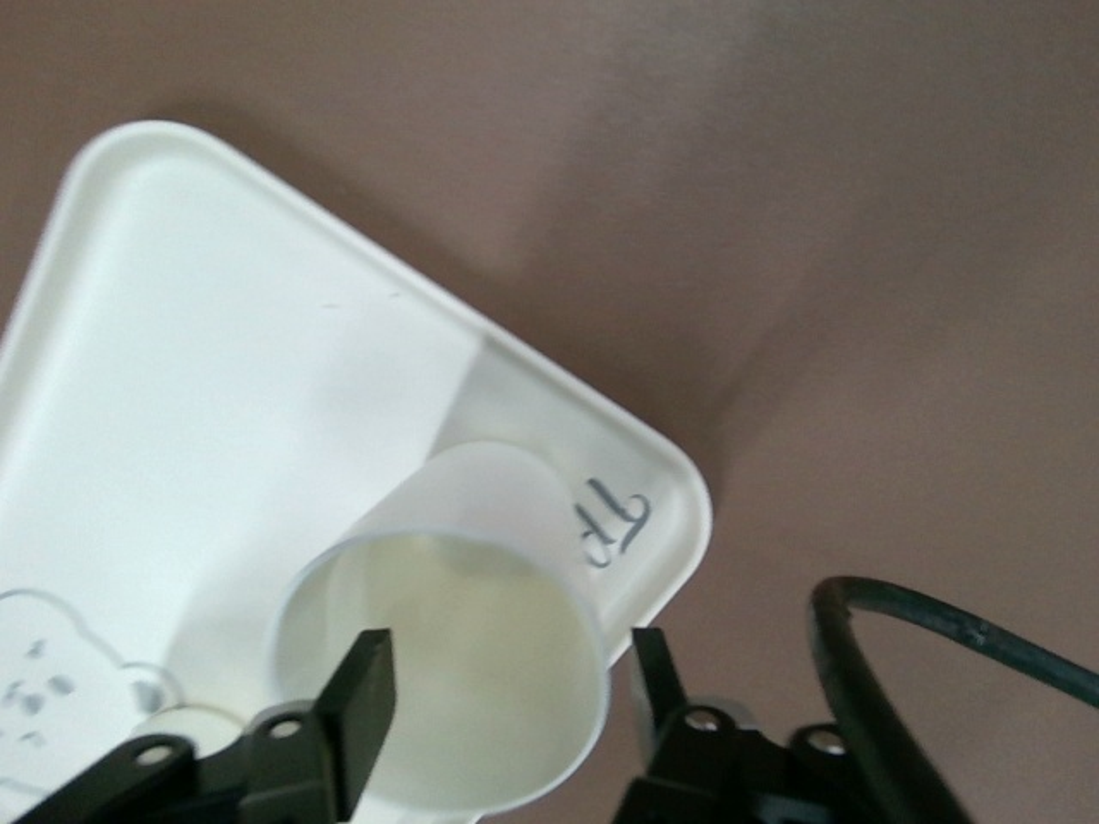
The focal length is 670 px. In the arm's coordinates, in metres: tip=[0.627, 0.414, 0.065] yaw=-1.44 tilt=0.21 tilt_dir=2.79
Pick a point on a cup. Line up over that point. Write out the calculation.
Cup: pixel (498, 515)
Spot straight below the gripper: (537, 533)
Gap right in the image: about -0.001 m
Gap up in the image: about 0.039 m
Image right, in the arm's axes = (cos(yaw), sin(yaw)) = (cos(-1.44), sin(-1.44)) = (0.130, -0.991)
Image up, in the arm's axes = (-sin(yaw), cos(yaw)) = (0.991, 0.130)
Move = gap right * image right + gap up * image up = -0.001 * (0.130, -0.991) + 0.039 * (0.991, 0.130) = (0.039, 0.006) m
Goal = tip + move = (0.627, 0.414) + (0.039, 0.006) = (0.666, 0.420) m
Length of the move = sqrt(0.039^2 + 0.006^2) = 0.039 m
Lined up to begin with (within 0.02 m)? 0.039 >= 0.02, so no
